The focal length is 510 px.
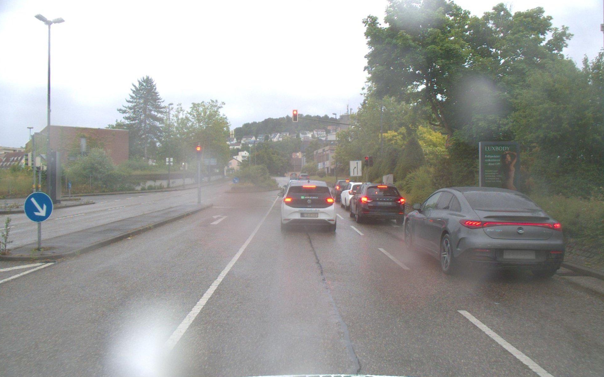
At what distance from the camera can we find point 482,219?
8237mm

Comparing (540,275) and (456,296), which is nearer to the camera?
(456,296)

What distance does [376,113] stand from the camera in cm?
6590

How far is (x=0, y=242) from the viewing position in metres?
10.1

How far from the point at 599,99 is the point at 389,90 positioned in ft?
40.2

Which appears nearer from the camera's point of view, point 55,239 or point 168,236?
point 55,239

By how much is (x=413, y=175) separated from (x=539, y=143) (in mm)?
19061

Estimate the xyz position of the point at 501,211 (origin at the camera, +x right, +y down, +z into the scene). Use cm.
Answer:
(325, 37, 830)

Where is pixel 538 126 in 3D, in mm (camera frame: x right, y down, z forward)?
(6850, -1722, 14719)

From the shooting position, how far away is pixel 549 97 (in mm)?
15079

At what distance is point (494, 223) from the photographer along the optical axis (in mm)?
8115

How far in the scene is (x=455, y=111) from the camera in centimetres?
2302

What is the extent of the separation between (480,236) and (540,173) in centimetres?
837

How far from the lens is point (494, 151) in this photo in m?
18.0

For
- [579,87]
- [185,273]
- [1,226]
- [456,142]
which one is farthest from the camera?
[456,142]

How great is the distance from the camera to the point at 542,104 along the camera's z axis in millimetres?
14511

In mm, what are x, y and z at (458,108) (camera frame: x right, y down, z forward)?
(7091, -3435, 23050)

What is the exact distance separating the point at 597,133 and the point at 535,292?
27.6 ft

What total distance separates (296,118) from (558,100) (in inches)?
1135

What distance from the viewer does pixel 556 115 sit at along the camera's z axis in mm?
13938

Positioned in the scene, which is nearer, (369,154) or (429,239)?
(429,239)

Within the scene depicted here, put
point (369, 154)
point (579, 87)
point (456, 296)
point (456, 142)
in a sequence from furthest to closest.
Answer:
point (369, 154)
point (456, 142)
point (579, 87)
point (456, 296)

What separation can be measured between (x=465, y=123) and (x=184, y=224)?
13474mm
